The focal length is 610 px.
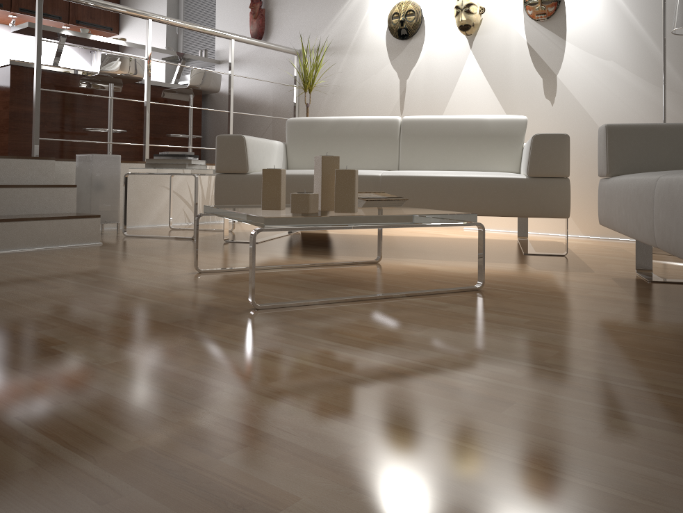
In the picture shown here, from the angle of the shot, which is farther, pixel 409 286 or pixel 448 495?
pixel 409 286

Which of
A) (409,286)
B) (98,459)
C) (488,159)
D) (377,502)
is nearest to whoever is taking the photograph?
(377,502)

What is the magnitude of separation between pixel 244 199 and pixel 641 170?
6.11 ft

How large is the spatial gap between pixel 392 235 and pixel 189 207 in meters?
1.59

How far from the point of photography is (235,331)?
1458 millimetres

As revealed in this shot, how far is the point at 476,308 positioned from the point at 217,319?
2.33 feet

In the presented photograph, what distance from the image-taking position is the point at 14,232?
284cm

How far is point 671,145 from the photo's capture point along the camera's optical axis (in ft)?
7.07

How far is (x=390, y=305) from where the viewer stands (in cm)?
177

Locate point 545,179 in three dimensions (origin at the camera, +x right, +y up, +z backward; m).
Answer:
(0.94, 0.35, -2.78)

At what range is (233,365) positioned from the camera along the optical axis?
47.7 inches

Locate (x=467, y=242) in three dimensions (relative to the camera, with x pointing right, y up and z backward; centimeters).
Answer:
(72, 8, -351)

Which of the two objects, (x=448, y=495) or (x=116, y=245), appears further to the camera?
(x=116, y=245)

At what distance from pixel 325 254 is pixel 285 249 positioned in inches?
10.5

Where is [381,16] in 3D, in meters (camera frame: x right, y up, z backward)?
(0.32, 1.91, -4.65)

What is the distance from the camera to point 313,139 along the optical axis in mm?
3667

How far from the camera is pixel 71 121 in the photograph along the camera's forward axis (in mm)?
5010

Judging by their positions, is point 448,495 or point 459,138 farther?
point 459,138

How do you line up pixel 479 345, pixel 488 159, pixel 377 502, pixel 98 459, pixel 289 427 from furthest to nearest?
pixel 488 159 → pixel 479 345 → pixel 289 427 → pixel 98 459 → pixel 377 502

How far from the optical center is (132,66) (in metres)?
4.70

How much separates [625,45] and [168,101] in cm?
403

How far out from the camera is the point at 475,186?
286 centimetres

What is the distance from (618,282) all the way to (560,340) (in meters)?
0.93
